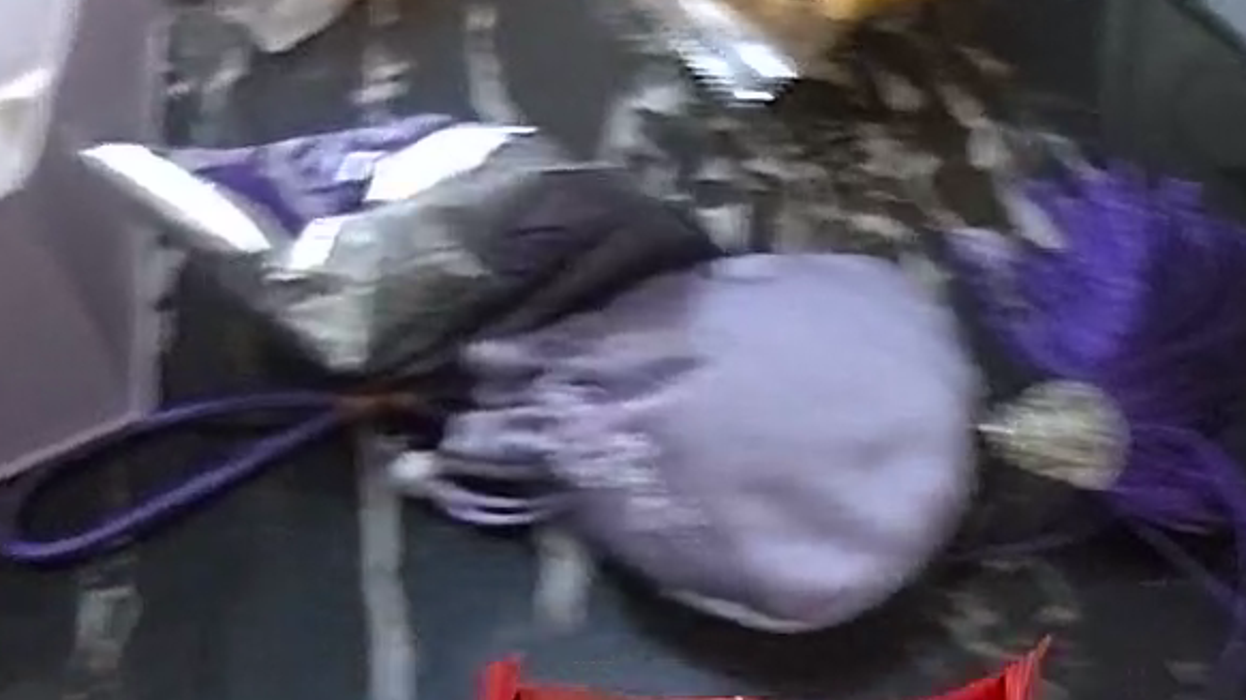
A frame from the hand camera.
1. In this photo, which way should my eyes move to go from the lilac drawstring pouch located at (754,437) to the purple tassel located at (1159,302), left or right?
Right.
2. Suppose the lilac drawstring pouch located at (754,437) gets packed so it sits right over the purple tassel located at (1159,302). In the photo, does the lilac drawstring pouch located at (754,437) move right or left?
Right.
